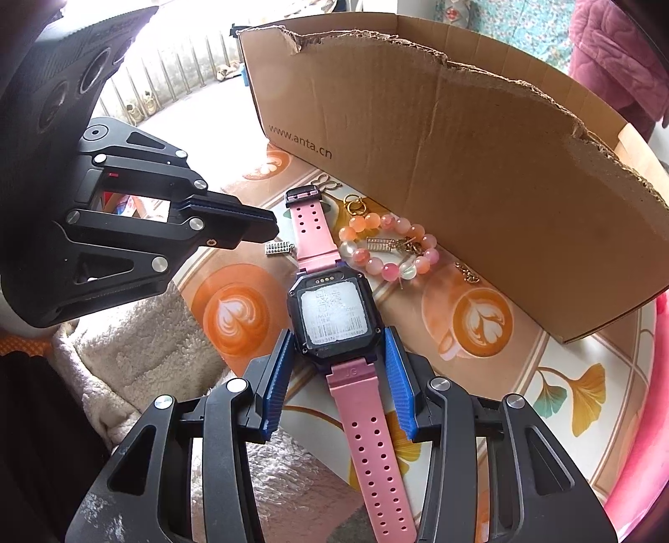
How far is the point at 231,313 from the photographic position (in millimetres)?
166

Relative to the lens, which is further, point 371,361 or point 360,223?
point 360,223

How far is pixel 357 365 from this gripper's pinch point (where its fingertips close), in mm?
13

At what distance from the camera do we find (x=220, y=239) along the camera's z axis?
13.4cm

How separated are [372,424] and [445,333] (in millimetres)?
76

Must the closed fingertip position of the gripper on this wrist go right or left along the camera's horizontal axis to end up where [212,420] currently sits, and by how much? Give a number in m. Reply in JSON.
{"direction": "left", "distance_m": 0.039}

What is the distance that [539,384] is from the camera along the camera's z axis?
13.1 cm

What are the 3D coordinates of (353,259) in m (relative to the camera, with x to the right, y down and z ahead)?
(0.008, -0.010, 0.175)

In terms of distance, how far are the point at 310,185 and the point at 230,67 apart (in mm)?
2371

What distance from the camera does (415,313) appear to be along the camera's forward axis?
0.164 m

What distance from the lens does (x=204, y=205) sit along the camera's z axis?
0.404 ft

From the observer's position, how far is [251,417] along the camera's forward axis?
0.067 metres

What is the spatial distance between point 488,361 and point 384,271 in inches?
3.75

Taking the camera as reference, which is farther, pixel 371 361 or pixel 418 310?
pixel 418 310

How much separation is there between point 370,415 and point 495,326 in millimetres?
107

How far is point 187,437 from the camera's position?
6.0cm

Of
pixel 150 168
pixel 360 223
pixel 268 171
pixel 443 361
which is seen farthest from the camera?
pixel 268 171

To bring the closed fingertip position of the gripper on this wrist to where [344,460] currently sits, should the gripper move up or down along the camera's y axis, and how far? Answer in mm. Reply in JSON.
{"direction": "down", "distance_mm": 72}

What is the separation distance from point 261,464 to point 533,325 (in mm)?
219

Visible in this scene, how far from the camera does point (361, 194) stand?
210 mm

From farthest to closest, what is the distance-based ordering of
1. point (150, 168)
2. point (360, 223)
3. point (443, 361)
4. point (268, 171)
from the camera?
point (268, 171) → point (360, 223) → point (443, 361) → point (150, 168)

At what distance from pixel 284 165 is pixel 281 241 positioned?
0.315 ft

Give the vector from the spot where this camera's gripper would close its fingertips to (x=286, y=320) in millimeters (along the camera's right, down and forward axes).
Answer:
(-37, -6, 33)

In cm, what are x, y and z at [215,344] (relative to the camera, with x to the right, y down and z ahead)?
(-8.6, 4.8, 15.6)

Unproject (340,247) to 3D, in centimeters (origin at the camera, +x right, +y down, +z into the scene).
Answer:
(0.0, -1.9, 18.4)

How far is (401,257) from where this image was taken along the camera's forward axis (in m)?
0.177
